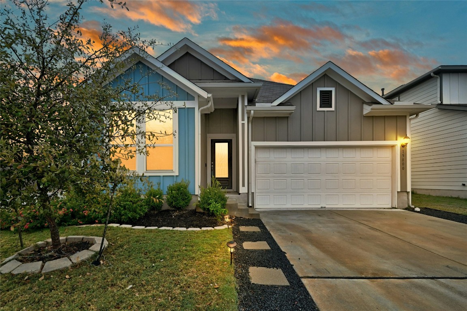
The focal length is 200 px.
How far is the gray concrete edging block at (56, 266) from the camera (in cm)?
255.3
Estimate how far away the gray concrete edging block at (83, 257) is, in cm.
275.0
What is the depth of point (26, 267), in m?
2.482
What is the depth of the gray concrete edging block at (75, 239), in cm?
335.7
